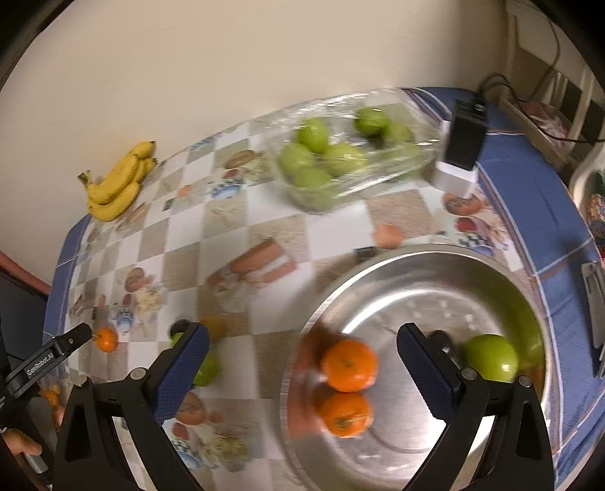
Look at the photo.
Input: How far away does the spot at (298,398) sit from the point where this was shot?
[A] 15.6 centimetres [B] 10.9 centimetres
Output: A
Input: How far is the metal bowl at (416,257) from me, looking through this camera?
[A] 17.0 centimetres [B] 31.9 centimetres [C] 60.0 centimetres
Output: A
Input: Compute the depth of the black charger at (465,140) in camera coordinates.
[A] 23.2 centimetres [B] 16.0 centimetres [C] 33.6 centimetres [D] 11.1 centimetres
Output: B
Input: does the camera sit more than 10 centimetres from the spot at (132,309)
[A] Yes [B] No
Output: A
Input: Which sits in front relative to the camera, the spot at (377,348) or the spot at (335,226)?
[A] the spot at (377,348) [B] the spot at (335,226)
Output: A
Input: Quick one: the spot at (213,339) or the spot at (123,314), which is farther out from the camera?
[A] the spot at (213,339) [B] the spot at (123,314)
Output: B
